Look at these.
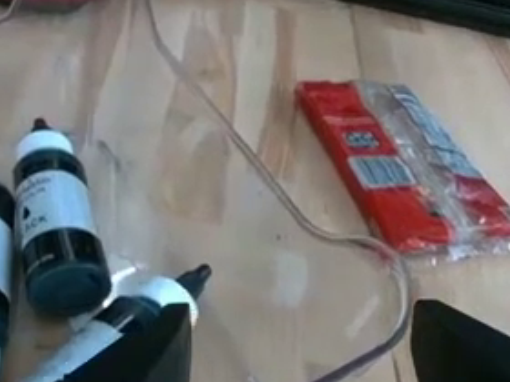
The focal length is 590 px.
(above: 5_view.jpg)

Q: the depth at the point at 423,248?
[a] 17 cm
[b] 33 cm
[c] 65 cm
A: b
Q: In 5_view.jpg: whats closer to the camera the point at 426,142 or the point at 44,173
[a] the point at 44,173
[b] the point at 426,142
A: a
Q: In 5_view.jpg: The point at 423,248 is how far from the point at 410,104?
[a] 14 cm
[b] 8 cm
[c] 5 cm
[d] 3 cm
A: a
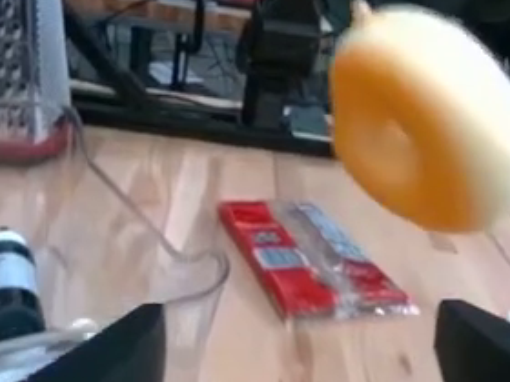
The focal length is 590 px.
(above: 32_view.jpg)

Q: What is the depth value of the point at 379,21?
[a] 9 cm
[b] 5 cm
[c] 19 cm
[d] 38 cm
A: c
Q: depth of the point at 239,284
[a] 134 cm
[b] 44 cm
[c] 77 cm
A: b
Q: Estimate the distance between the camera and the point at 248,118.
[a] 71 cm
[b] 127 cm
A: a
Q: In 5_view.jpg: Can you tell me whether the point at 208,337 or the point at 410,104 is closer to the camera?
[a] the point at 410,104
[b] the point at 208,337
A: b
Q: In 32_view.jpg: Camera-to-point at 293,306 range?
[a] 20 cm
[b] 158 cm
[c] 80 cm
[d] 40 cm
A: d
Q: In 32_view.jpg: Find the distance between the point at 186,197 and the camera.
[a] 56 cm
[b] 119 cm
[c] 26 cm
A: a
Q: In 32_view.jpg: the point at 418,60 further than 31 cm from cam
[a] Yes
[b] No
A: b
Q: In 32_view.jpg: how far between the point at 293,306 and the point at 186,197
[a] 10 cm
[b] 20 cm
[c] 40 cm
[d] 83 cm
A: b
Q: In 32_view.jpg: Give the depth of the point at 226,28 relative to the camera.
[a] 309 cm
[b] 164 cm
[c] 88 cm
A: b
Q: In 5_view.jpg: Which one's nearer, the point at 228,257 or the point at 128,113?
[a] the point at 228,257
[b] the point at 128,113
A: a
